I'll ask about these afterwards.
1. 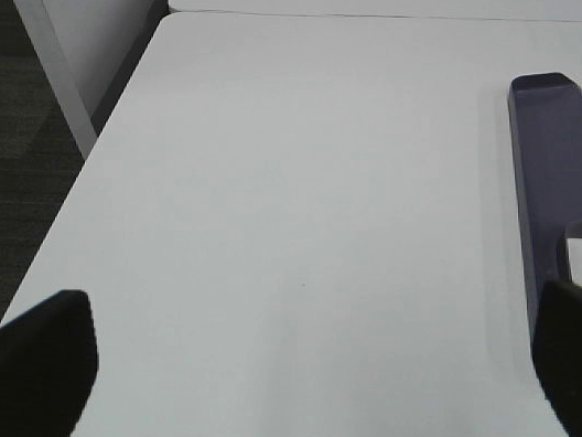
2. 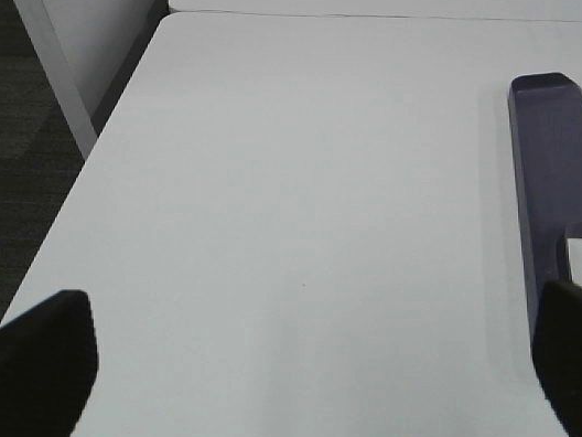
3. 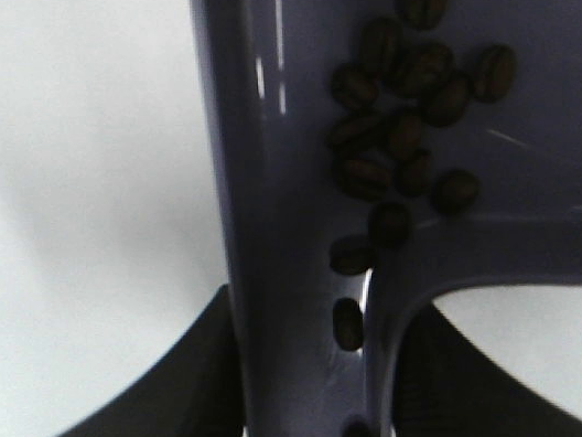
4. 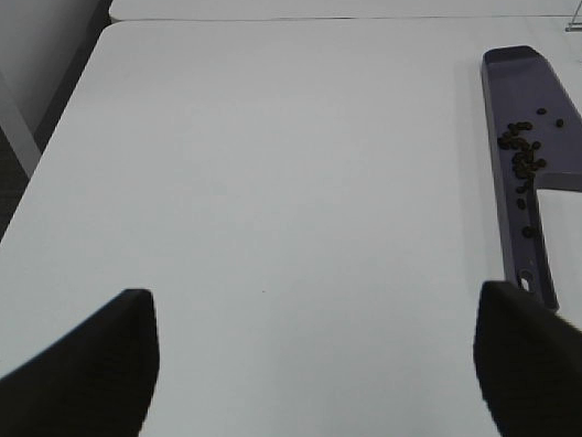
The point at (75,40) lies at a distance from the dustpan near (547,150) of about 54.9cm.
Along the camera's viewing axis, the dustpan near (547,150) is 50.3cm out.
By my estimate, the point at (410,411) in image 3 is 9.9cm from the camera.
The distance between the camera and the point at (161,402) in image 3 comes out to 7.7cm.
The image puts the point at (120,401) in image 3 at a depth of 7.8cm.
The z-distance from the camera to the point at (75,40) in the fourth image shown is 66.3cm.
